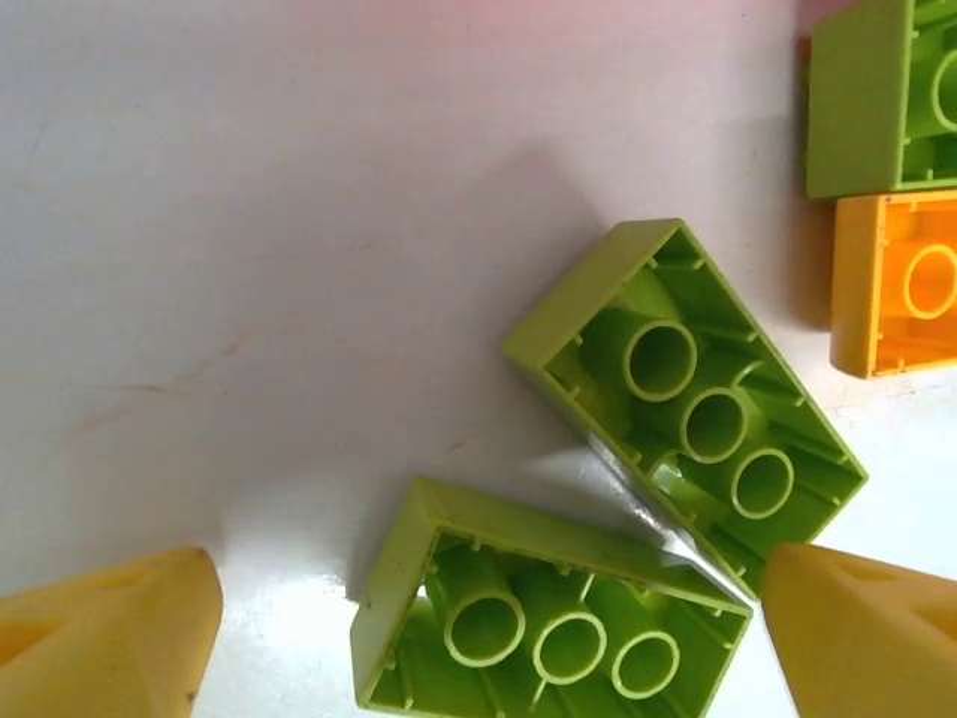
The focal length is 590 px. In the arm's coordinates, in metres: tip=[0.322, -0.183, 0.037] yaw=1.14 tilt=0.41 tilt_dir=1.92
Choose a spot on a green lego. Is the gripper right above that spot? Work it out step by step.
Green lego: at (503, 609)
Where the gripper would land: (488, 575)
Gap right in the picture ≈ 0.003 m
Gap up in the picture ≈ -0.007 m
Picture right, in the arm's axes = (cos(yaw), sin(yaw)) = (cos(1.14), sin(1.14)) = (0.418, 0.909)
Picture up, in the arm's axes = (-sin(yaw), cos(yaw)) = (-0.909, 0.418)
Move = gap right · picture right + gap up · picture up = 0.003 · (0.418, 0.909) + (-0.007) · (-0.909, 0.418) = (0.008, 0.000) m
Target = tip + move = (0.322, -0.183) + (0.008, 0.000) = (0.330, -0.183) m
Distance to move = √(0.008² + 0.000²) = 0.008 m
Lined up (within 0.02 m)? 0.008 < 0.02, so yes
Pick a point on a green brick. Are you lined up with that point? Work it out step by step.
Green brick: at (882, 135)
Where the gripper would land: (488, 575)
Gap right in the picture ≈ 0.068 m
Gap up in the picture ≈ 0.069 m
Picture right, in the arm's axes = (cos(yaw), sin(yaw)) = (cos(1.14), sin(1.14)) = (0.418, 0.909)
Picture up, in the arm's axes = (-sin(yaw), cos(yaw)) = (-0.909, 0.418)
Move = gap right · picture right + gap up · picture up = 0.068 · (0.418, 0.909) + 0.069 · (-0.909, 0.418) = (-0.034, 0.091) m
Target = tip + move = (0.322, -0.183) + (-0.034, 0.091) = (0.288, -0.092) m
Distance to move = √((-0.034)² + 0.091²) = 0.097 m
Lined up (within 0.02 m)? 0.097 ≥ 0.02, so no
